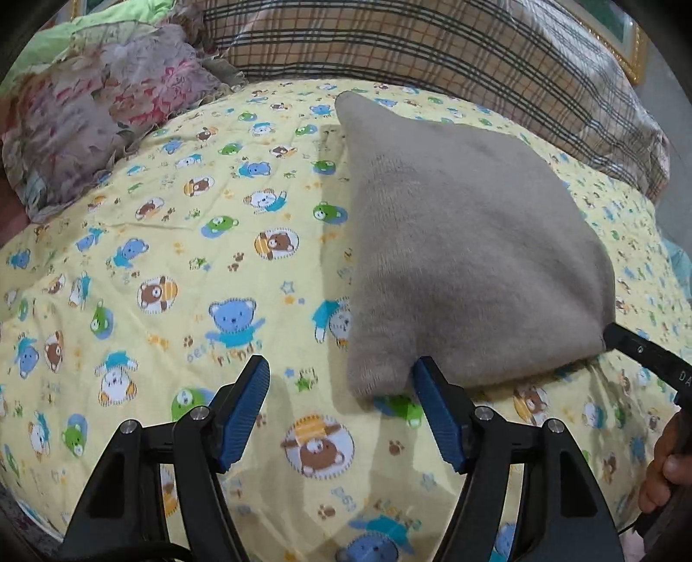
1. So how far away from us is the spot at column 433, row 150 in this picture? Use inches. Round it. Just the number.
6
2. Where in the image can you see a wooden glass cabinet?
no wooden glass cabinet in this image
3. How far away does the bedsheet seen at column 173, row 268 sit from the point where this was shot? Use inches. Round it. Just the number.
6
4. How far from the camera would you say the spot at column 299, row 288 is? Use inches. Round it. Just the number.
6
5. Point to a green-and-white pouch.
not found
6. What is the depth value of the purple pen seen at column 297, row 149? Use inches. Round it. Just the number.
purple pen not found
